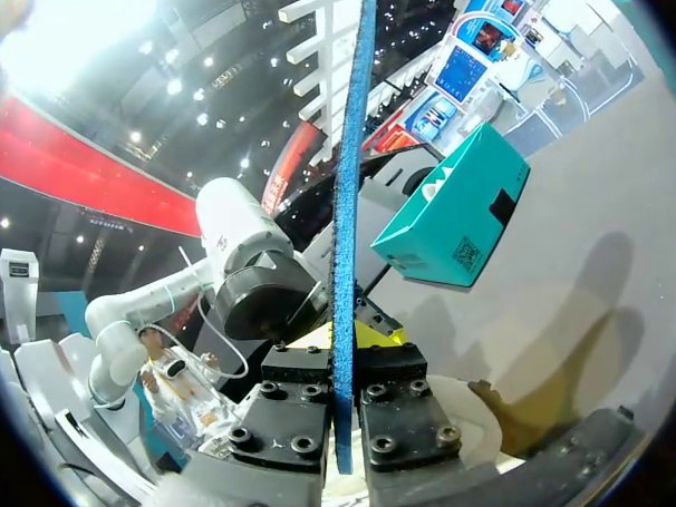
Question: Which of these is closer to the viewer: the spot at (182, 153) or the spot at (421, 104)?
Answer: The spot at (182, 153).

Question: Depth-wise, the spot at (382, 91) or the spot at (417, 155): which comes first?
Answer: The spot at (417, 155).

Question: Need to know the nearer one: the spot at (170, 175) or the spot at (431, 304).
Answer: The spot at (431, 304).

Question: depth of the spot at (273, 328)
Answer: 0.21 m.

